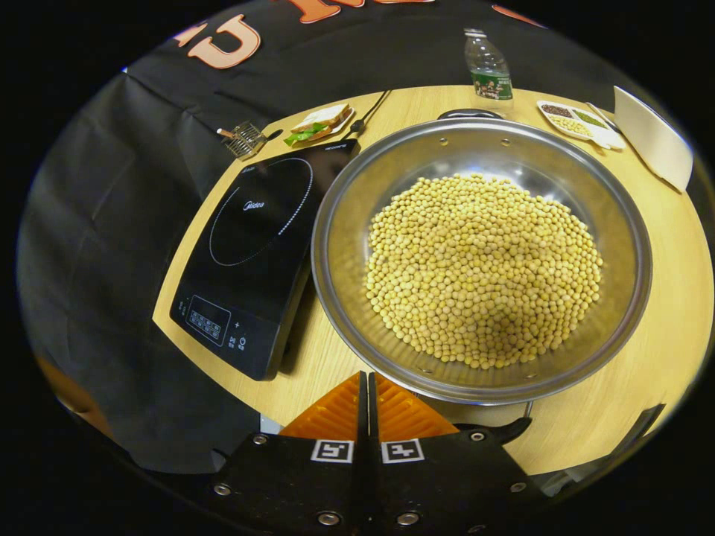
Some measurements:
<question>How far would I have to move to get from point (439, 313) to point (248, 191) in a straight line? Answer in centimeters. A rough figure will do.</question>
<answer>31 cm</answer>
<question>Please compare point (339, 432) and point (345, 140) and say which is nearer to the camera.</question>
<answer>point (339, 432)</answer>
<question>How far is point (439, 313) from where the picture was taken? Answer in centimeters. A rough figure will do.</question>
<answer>16 cm</answer>
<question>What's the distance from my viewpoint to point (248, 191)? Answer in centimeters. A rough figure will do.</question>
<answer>30 cm</answer>
